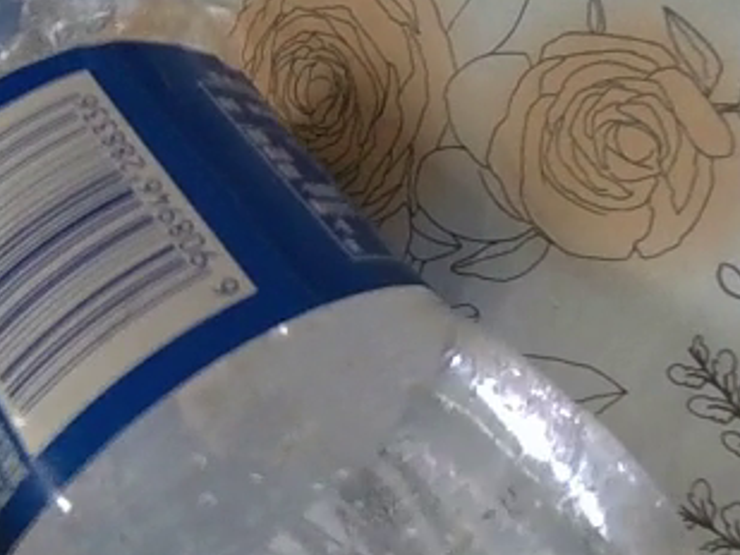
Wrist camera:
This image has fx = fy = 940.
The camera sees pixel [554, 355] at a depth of 11.4 cm.
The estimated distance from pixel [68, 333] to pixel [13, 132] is 2.3 cm.
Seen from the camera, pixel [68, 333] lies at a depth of 8.2 cm.
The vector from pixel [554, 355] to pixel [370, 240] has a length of 3.1 cm.
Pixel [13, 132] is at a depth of 9.1 cm.
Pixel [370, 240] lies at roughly 9.8 cm from the camera.
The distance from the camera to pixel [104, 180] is 9.0 cm.
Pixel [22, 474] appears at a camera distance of 8.0 cm.
